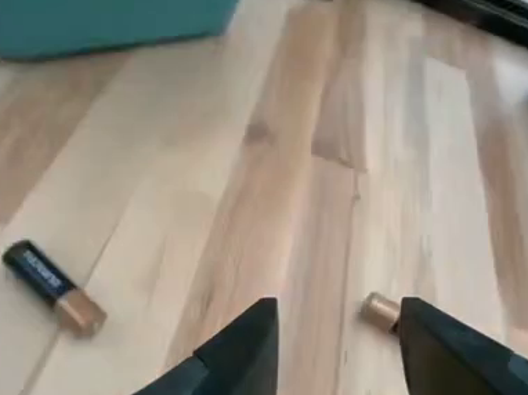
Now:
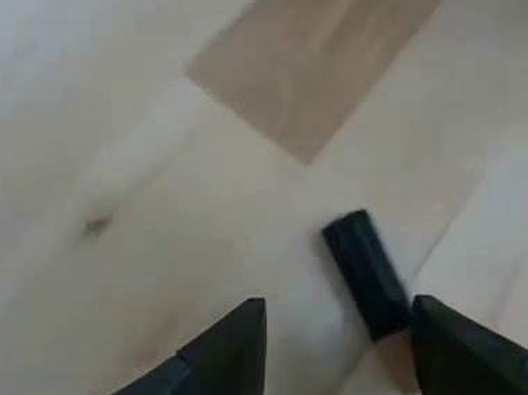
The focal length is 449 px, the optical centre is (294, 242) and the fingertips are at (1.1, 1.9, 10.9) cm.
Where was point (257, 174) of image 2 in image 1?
out of view
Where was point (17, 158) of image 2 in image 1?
out of view
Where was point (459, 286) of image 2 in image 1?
[125, 267]
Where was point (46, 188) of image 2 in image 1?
out of view
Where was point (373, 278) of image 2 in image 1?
[42, 277]
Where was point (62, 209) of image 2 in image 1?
out of view
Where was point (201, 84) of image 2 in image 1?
out of view
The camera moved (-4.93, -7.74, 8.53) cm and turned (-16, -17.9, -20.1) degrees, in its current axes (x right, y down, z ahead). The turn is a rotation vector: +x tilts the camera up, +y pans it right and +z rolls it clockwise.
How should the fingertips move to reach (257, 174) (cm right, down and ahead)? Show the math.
Same point in image 1: out of view, so can't triangulate
Depth by eye ≈ 12.7 cm
Right of the camera = (x - centre x) × depth / focal length = (257 - 294) × 12.7 / 449 = -1.0 cm
Down from the camera = (y - centre y) × depth / focal length = (174 - 242) × 12.7 / 449 = -1.9 cm
Offset = (right, down, depth) - fingertips = (-1.0, -1.9, 12.7) - (1.1, 1.9, 10.9) = (-2.1, -3.8, 1.8) cm
Is that point where the fingertips would close? no
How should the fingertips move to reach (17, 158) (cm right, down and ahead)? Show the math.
Same point in image 1: out of view, so can't triangulate
Depth by eye ≈ 11.7 cm
Right of the camera = (x - centre x) × depth / focal length = (17 - 294) × 11.7 / 449 = -7.2 cm
Down from the camera = (y - centre y) × depth / focal length = (158 - 242) × 11.7 / 449 = -2.2 cm
Offset = (right, down, depth) - fingertips = (-7.2, -2.2, 11.7) - (1.1, 1.9, 10.9) = (-8.3, -4.1, 0.8) cm
Is that point where the fingertips would close? no
